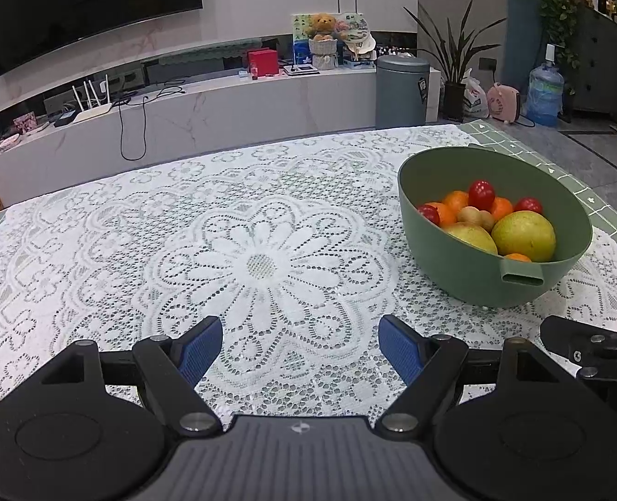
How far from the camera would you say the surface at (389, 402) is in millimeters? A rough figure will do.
~221 millimetres
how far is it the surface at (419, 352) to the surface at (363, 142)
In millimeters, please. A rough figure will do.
~500 millimetres
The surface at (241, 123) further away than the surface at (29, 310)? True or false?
True
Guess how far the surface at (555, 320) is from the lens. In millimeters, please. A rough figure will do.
~134 millimetres
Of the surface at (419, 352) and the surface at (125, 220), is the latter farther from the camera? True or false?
True
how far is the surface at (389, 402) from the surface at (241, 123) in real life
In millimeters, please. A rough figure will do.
~1499 millimetres
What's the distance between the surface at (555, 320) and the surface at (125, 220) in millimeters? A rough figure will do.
~461 millimetres
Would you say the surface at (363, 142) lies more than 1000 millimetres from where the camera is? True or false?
False
